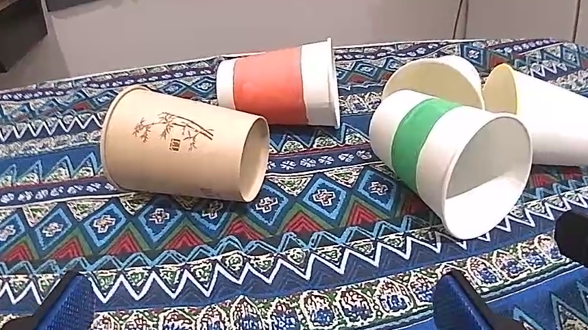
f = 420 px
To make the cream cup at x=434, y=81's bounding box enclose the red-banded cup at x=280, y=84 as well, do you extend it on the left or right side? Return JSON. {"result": "left"}
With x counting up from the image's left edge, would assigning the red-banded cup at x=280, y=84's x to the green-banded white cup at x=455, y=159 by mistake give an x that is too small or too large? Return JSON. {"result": "too small"}
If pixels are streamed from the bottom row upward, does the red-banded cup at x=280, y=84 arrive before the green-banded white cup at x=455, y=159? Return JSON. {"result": "no"}
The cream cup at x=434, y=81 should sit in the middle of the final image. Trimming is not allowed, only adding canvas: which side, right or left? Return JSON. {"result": "right"}
